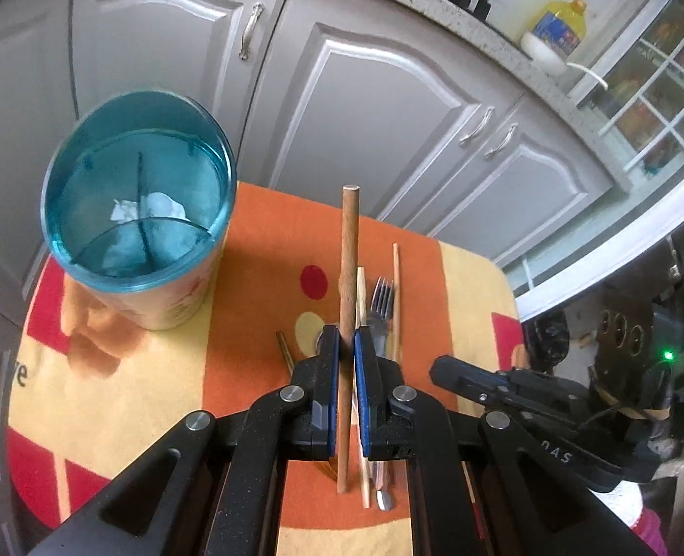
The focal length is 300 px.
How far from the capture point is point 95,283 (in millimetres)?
110

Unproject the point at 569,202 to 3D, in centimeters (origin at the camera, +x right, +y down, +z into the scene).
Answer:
(63.3, -20.2, 64.4)

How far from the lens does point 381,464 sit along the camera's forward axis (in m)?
0.231

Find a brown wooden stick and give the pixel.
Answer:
(349,257)

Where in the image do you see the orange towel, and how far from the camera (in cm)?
(260,247), 28.6 cm

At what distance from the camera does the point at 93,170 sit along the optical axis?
5.38 inches

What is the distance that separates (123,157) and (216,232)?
0.328 ft

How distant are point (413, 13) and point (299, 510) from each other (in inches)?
24.33

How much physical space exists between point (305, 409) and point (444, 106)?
564mm

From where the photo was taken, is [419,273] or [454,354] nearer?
[454,354]

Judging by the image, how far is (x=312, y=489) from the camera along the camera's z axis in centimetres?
20.4

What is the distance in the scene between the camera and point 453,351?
325mm

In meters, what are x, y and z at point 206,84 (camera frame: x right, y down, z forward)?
(-0.252, -0.354, 0.434)

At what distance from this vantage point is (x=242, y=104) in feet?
1.578

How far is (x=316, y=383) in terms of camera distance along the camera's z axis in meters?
0.086

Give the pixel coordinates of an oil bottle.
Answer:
(559, 26)

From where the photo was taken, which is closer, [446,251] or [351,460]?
[351,460]

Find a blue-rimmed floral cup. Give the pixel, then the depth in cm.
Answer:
(138,208), 17.4 cm

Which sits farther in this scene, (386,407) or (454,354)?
(454,354)

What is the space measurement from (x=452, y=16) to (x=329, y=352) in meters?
0.484

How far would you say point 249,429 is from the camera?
0.211 feet
